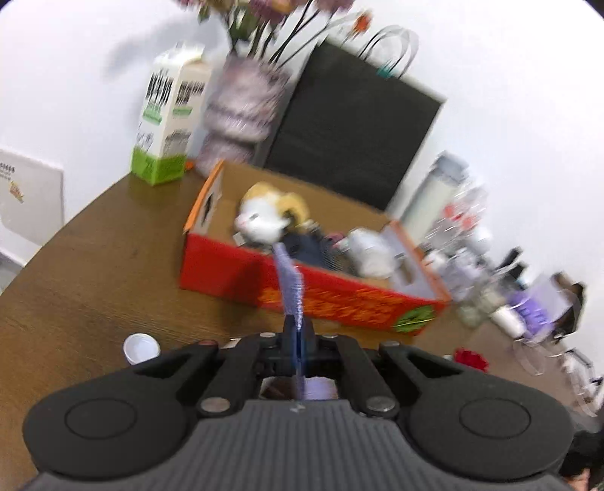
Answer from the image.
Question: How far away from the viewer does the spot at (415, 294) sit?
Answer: About 39.1 cm.

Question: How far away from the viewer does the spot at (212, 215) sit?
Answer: About 38.6 cm.

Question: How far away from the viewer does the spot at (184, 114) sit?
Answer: About 36.9 cm.

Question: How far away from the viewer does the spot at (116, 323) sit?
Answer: About 20.5 cm.

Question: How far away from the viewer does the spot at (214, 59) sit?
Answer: About 46.5 cm.

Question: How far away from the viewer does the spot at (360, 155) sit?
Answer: About 48.6 cm.

